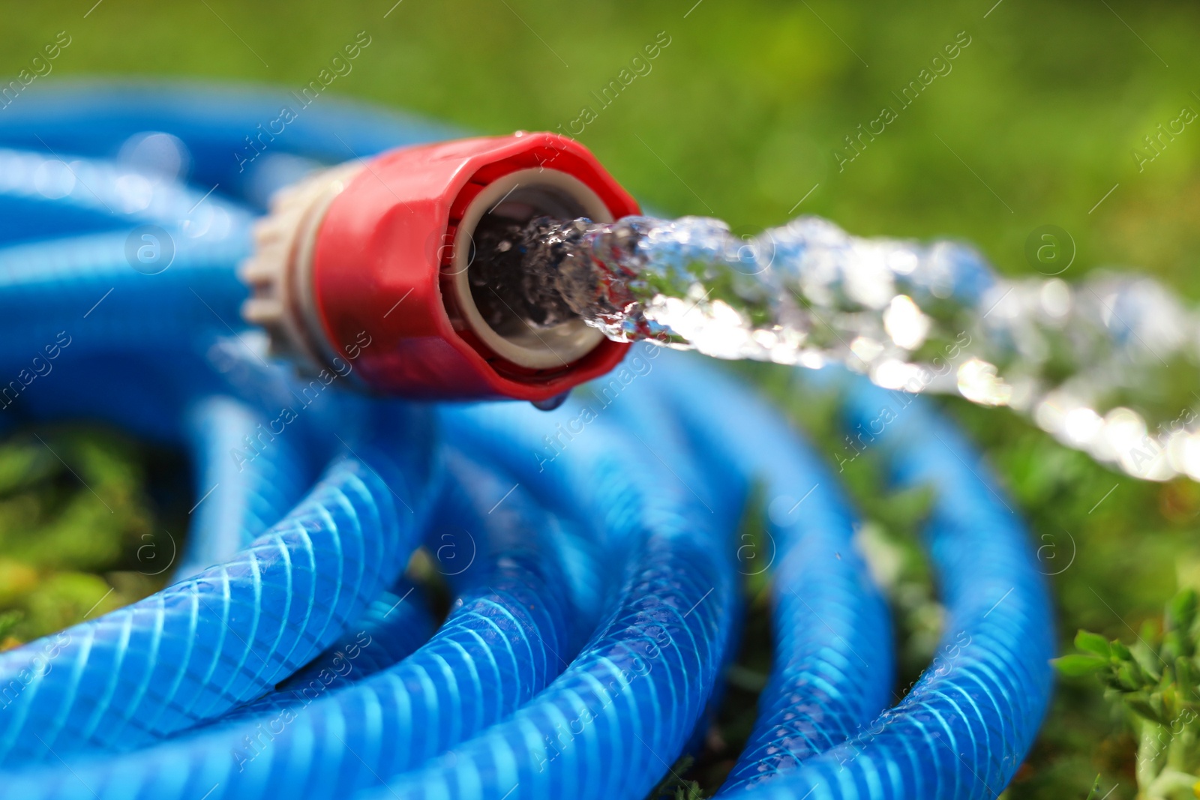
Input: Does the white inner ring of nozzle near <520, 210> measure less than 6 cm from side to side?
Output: Yep
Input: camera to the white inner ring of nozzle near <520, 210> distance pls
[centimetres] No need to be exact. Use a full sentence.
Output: The white inner ring of nozzle near <520, 210> has a depth from the camera of 18 cm.
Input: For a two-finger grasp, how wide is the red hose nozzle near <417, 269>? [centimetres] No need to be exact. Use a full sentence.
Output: Measured across, the red hose nozzle near <417, 269> comes to 3 cm.
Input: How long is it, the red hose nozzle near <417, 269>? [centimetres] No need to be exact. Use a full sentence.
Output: End to end, the red hose nozzle near <417, 269> spans about 5 cm.
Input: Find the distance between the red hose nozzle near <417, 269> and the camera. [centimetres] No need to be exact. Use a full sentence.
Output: The red hose nozzle near <417, 269> appears at a camera distance of 17 cm.
